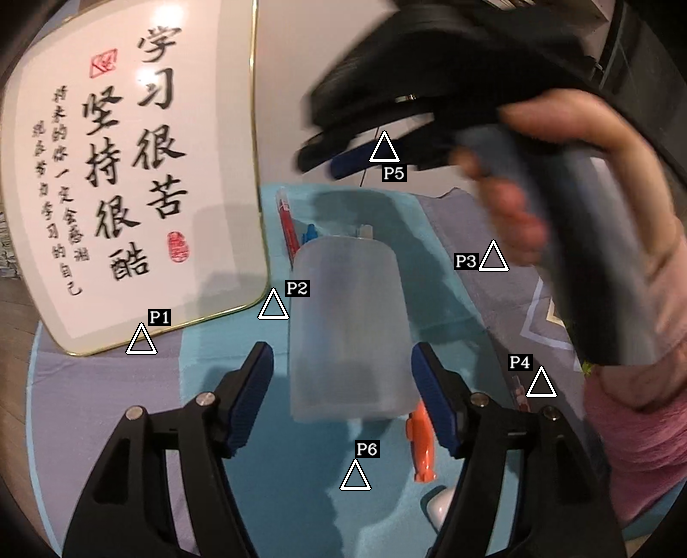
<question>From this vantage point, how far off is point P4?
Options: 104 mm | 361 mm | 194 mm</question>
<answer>194 mm</answer>
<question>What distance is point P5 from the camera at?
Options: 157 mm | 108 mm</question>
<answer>157 mm</answer>
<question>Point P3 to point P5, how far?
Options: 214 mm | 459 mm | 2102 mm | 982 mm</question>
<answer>214 mm</answer>
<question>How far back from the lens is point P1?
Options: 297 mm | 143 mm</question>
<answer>143 mm</answer>
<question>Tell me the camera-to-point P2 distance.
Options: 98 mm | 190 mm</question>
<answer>190 mm</answer>
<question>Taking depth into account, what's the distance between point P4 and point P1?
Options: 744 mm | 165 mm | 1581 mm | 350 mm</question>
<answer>350 mm</answer>
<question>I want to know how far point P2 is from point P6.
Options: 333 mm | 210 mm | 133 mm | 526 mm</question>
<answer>133 mm</answer>
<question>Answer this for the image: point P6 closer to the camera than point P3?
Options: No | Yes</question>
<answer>Yes</answer>
